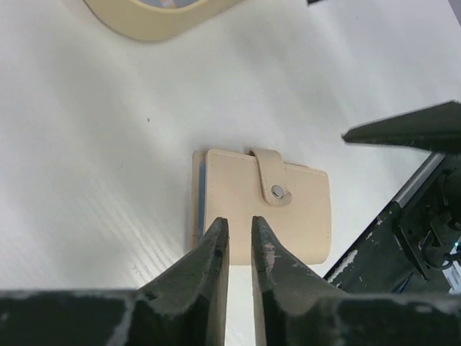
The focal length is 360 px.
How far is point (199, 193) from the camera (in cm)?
23.8
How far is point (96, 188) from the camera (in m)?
0.212
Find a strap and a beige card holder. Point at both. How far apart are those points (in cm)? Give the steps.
Strap: at (276, 193), depth: about 24.9 cm
Beige card holder: at (255, 185), depth: about 24.6 cm
Gap in the image plane: about 1.6 cm
Depth gap = 24.9 - 24.6 = 0.3 cm
Straight-line distance = sqrt(gap in the image plane^2 + depth gap^2) = sqrt(1.6^2 + 0.3^2) = 1.6 cm
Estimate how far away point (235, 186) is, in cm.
23.9
